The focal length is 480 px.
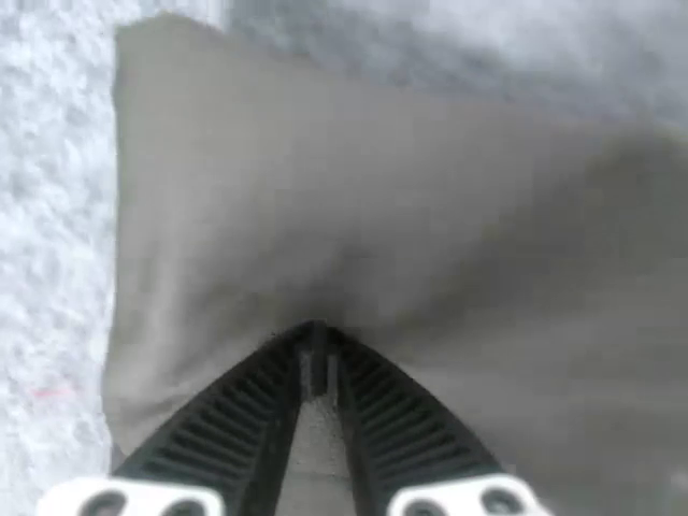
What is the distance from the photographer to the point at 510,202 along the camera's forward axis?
110 millimetres

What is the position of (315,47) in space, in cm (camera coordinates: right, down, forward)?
(-0.9, -4.6, 10.7)

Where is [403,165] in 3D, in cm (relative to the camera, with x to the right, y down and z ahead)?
(1.1, -2.2, 11.3)

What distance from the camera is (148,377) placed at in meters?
0.13

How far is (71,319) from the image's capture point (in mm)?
133

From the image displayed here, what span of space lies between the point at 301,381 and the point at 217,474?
0.125ft

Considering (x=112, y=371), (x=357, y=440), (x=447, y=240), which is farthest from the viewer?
(x=112, y=371)

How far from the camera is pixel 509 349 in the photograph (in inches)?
4.86

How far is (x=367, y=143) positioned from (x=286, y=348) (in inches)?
2.07

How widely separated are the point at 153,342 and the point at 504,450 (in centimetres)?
9.9

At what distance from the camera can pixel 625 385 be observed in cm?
12.5

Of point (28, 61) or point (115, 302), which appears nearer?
point (28, 61)

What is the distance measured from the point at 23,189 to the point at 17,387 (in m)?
0.06

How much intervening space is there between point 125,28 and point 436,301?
94 mm

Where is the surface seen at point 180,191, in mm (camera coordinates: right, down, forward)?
(-41, -15, 113)

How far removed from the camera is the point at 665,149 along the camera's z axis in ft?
0.36

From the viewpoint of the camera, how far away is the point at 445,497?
0.07 metres

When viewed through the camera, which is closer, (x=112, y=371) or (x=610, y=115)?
(x=610, y=115)

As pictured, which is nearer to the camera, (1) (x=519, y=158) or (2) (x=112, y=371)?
(1) (x=519, y=158)

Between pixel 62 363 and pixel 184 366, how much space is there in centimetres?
3.9

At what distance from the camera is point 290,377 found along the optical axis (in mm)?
109

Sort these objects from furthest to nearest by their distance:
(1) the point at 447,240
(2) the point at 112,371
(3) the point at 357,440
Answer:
(2) the point at 112,371 > (1) the point at 447,240 > (3) the point at 357,440

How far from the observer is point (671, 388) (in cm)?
12.6
